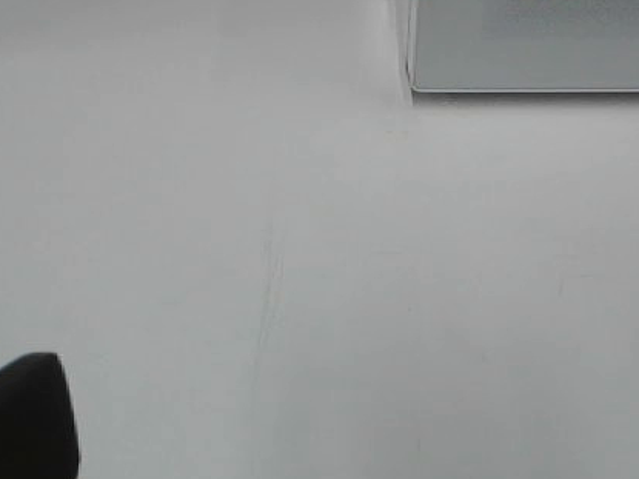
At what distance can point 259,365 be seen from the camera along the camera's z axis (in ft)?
1.349

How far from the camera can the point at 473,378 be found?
0.400 metres

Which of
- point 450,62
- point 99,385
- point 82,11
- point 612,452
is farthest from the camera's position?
point 82,11

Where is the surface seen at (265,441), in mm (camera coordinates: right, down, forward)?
(-26, 100, 385)

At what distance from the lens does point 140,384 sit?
0.408m

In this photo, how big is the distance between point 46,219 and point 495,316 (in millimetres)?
276

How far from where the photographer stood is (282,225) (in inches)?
18.51

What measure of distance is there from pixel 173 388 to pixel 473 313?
0.546 ft

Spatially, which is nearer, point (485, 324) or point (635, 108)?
point (485, 324)

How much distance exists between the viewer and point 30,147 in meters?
0.521

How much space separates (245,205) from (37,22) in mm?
258

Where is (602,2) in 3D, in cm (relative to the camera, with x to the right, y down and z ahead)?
(17.9, -15.0, 46.6)

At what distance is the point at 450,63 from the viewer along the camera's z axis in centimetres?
50.3

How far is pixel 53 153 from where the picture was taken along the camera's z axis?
1.695ft

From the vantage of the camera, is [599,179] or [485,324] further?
[599,179]

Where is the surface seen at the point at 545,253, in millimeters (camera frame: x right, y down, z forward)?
(135, 8, 447)

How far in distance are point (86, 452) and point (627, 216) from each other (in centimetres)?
33.4

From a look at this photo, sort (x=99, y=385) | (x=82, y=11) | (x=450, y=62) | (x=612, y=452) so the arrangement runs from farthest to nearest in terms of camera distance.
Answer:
1. (x=82, y=11)
2. (x=450, y=62)
3. (x=99, y=385)
4. (x=612, y=452)

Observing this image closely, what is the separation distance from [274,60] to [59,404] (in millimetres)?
476

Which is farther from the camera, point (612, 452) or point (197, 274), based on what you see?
point (197, 274)

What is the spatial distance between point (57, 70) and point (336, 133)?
0.702 feet

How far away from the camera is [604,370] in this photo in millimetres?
398

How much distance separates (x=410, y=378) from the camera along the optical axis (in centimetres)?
40.2
